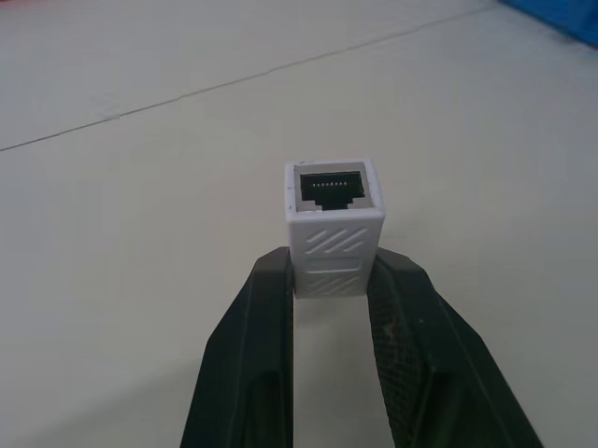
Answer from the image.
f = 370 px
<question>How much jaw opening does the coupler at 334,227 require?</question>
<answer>2.0 centimetres wide.</answer>
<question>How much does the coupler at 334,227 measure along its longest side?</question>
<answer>It's 3.5 centimetres long.</answer>
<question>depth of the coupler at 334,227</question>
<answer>About 8.0 centimetres.</answer>
